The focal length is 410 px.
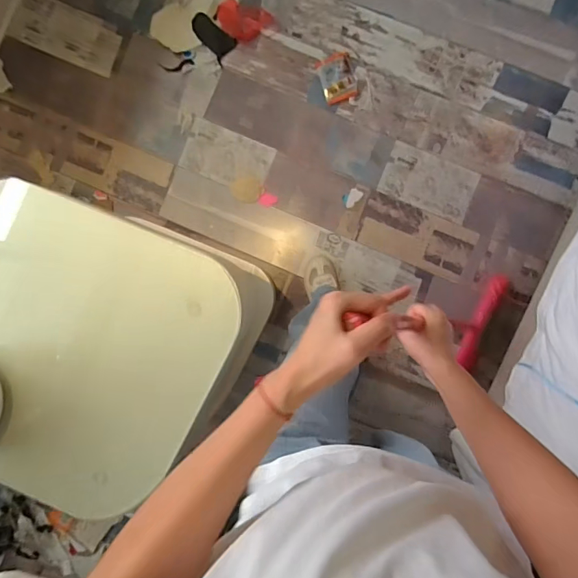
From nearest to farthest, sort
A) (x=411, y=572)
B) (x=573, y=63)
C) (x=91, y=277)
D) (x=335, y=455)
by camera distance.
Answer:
1. (x=411, y=572)
2. (x=335, y=455)
3. (x=91, y=277)
4. (x=573, y=63)

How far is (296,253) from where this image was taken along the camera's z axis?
1276mm

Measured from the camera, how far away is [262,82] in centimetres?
122.9

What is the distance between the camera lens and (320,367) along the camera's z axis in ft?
1.157

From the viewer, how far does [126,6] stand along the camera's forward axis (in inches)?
48.66

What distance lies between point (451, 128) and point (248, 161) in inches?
24.49

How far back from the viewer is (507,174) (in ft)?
3.941

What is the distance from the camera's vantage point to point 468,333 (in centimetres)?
115.7

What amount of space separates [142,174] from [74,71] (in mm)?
361

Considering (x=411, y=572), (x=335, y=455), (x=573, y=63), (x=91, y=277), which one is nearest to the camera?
(x=411, y=572)

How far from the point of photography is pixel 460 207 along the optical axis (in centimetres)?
122.8

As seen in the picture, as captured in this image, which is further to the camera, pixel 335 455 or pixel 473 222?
pixel 473 222

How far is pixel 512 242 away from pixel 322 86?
2.434 feet

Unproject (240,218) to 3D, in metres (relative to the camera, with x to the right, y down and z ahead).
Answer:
(-0.151, -0.219, 1.289)

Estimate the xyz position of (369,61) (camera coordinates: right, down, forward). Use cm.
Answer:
(24.3, -68.4, 121.3)

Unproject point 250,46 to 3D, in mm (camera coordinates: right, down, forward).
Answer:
(-117, -733, 1230)

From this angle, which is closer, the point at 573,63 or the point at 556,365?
the point at 556,365

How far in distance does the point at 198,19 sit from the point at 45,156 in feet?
2.031

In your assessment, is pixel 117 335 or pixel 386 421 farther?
pixel 386 421

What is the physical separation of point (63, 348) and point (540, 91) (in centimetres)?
141.9

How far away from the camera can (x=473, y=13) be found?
1.170 metres

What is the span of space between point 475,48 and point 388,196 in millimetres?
502

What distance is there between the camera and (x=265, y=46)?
1226 mm
